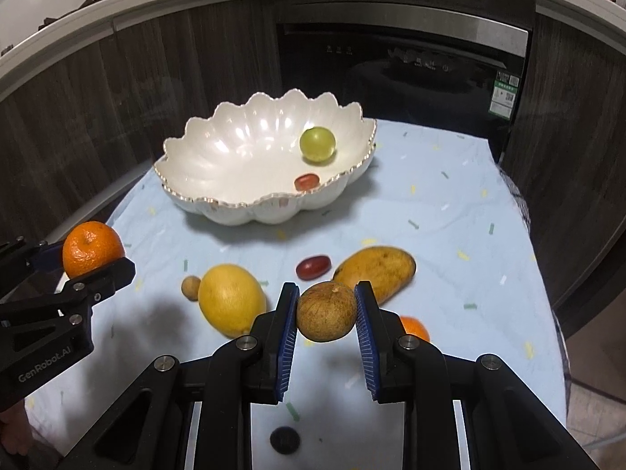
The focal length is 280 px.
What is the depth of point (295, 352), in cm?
19.8
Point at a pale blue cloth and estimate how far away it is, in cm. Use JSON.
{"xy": [457, 223], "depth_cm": 28.6}
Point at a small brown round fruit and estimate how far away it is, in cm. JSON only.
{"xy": [327, 311], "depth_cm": 9.8}
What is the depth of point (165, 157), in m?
0.314
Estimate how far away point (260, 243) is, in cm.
28.3
